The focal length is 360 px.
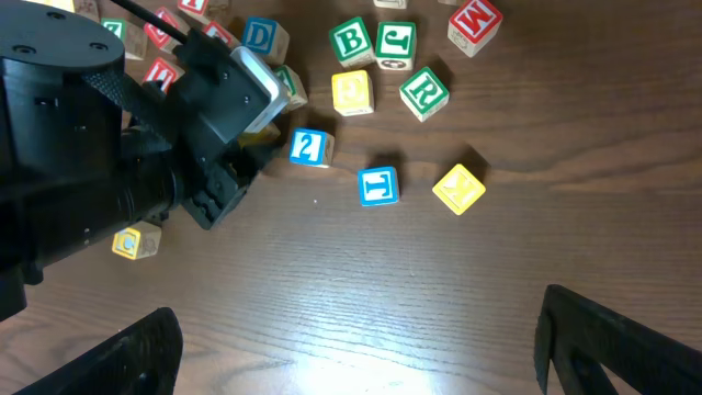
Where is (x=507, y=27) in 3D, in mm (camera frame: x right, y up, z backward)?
(135, 142, -298)

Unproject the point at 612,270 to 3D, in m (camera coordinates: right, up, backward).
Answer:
(0.213, -0.060, -0.284)

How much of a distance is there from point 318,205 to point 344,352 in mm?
141

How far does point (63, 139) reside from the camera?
0.501 feet

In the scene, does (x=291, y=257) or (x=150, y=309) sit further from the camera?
(x=150, y=309)

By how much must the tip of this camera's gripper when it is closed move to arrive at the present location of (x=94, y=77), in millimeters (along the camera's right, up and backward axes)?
(-105, 84, -52)

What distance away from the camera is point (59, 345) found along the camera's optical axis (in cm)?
41.5

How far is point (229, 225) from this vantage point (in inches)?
14.17

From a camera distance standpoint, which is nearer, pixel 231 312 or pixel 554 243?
pixel 554 243

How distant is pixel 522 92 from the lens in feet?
0.973

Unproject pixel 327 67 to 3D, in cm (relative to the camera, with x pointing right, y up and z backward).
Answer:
(-1.9, 12.0, -33.3)

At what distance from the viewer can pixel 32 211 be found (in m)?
0.161

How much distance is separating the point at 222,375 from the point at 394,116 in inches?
12.35

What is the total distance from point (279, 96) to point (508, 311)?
25.4 cm

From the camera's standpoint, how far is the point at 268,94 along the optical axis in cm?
22.0

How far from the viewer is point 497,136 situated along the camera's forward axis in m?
0.301

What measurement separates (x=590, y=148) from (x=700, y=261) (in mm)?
116

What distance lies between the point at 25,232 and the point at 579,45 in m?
0.384

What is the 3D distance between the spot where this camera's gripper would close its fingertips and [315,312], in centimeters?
26.0

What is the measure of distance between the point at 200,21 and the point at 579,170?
36.9 centimetres

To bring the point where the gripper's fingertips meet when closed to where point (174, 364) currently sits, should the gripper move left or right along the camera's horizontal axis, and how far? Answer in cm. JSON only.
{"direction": "left", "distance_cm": 4.6}

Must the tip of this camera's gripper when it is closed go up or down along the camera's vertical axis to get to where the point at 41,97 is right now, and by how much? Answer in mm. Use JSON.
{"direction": "up", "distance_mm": 74}

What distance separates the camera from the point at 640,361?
2.48 inches

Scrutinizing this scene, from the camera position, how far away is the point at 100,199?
18.9 cm

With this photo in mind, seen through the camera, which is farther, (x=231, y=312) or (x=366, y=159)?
(x=231, y=312)
